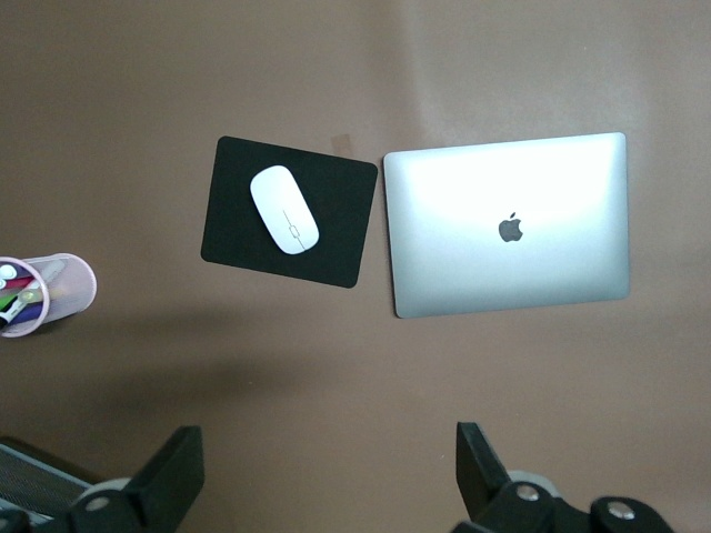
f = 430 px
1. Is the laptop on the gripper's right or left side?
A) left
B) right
B
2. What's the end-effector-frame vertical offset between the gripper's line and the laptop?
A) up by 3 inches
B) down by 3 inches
A
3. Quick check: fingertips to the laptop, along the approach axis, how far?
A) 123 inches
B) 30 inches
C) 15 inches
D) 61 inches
C
